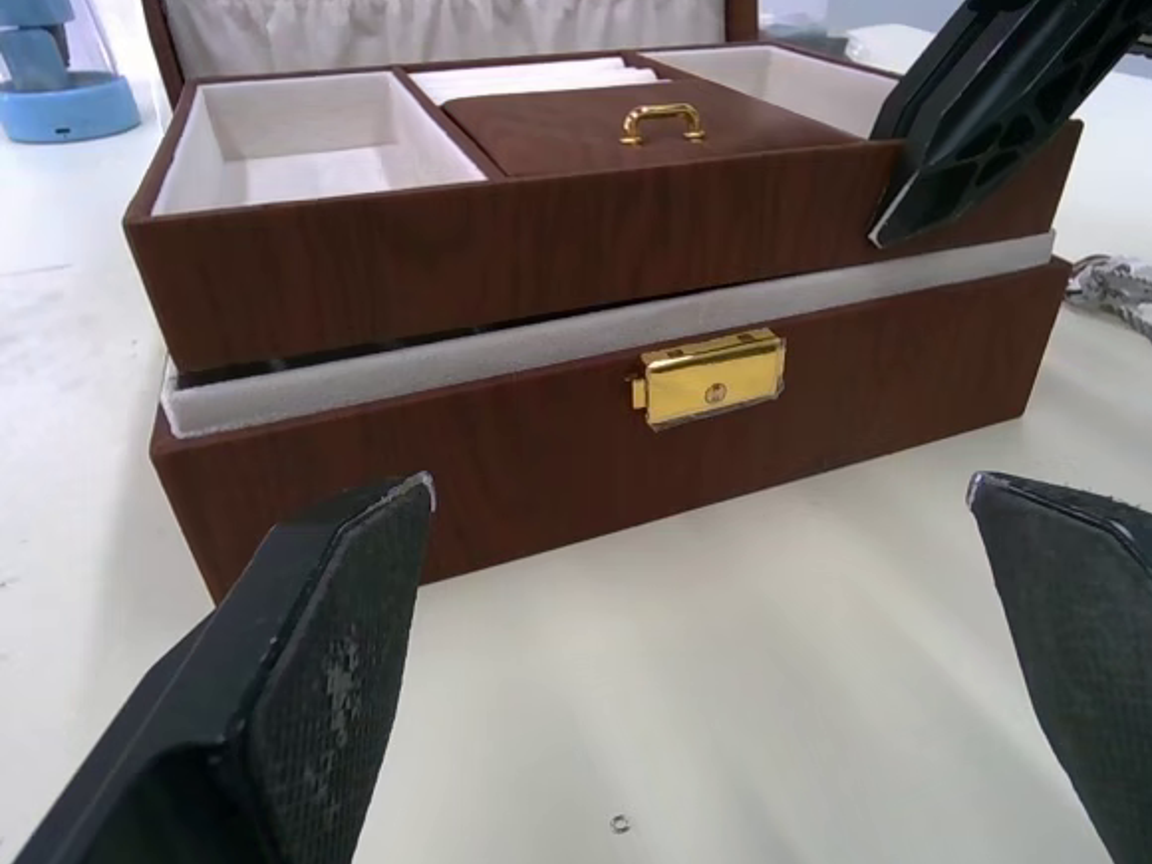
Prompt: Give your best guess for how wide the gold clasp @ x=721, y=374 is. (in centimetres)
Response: 1.6

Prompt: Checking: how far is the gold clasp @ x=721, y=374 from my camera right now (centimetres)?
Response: 17.2

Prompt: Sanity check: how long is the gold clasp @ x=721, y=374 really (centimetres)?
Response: 3.6

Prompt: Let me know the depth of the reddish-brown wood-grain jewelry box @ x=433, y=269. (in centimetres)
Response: 14.8

